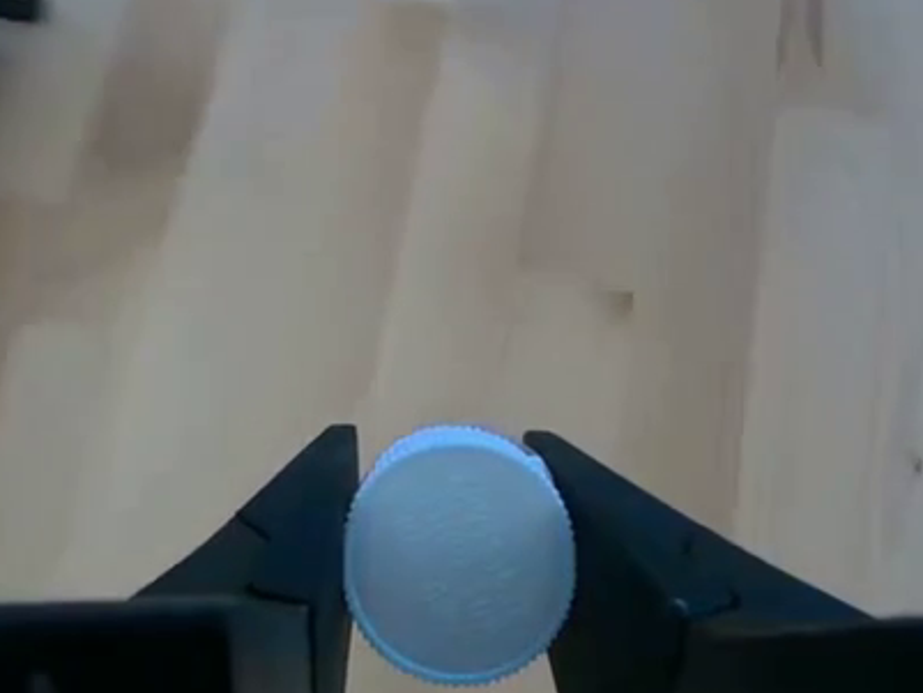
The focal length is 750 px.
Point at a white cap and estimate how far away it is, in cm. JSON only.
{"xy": [459, 539], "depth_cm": 8.1}
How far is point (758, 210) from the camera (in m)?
0.30
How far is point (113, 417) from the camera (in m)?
0.28
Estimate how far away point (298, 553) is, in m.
0.07
